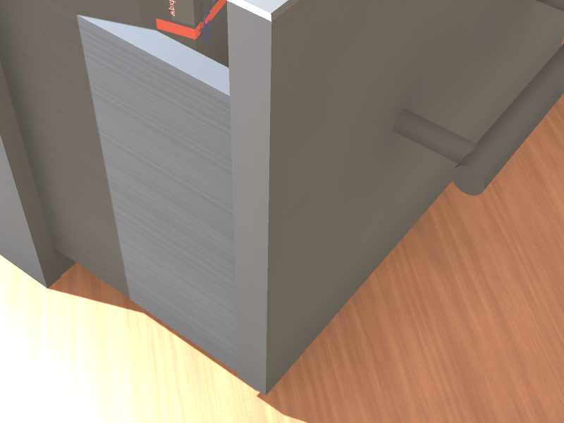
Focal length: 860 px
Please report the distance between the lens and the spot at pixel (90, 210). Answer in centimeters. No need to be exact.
It's roughly 30 centimetres from the lens.
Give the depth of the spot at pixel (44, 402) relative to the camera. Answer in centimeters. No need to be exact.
Somewhere near 30 centimetres.
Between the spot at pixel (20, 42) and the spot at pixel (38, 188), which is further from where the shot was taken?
The spot at pixel (38, 188) sits farther back.
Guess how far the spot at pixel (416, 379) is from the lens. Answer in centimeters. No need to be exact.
About 31 centimetres.
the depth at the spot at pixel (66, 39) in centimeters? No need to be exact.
About 24 centimetres.
